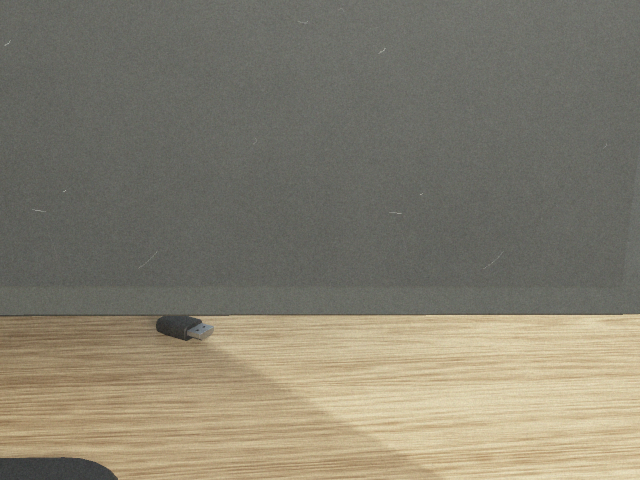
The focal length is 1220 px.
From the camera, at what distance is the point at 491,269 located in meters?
0.44

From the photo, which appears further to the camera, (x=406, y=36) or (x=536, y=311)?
(x=536, y=311)

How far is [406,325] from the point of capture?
0.72 meters

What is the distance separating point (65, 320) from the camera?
711mm

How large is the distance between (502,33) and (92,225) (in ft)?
0.50

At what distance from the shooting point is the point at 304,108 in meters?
0.41

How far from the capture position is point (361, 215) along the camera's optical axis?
42.5 centimetres

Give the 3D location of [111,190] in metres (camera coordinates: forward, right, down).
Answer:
(0.413, -0.071, -0.017)

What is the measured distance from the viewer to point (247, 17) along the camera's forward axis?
1.306 ft

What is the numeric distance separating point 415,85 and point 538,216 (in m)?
0.07

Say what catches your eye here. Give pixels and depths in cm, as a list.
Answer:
- plug (183, 327): 68.6 cm

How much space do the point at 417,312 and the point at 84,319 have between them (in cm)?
32.4

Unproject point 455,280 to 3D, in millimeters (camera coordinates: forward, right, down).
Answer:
(436, 49, 14)

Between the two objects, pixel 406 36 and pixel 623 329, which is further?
pixel 623 329

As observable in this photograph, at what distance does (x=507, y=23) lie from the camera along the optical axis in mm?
407

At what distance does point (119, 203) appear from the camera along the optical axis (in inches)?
16.32

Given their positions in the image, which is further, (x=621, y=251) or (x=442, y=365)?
(x=442, y=365)
